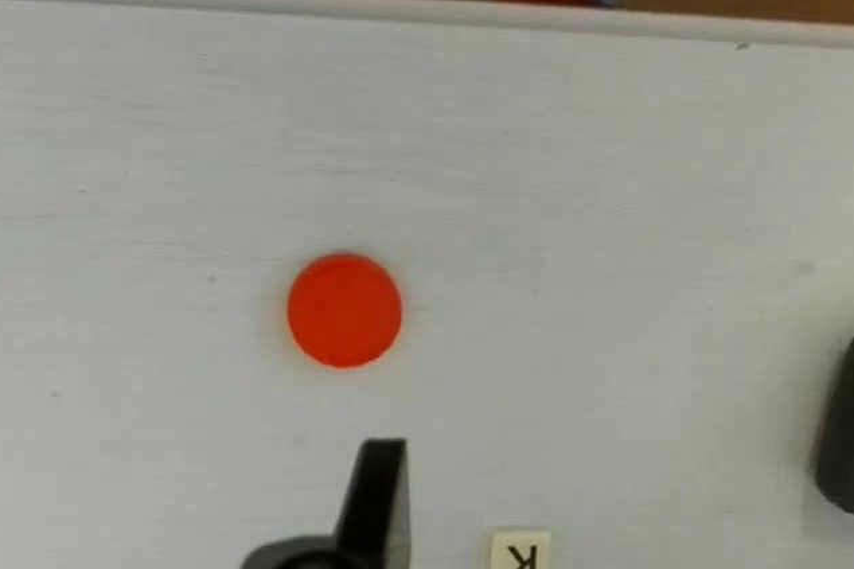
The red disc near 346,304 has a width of 32 millimeters.
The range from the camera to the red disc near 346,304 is 280 millimeters.
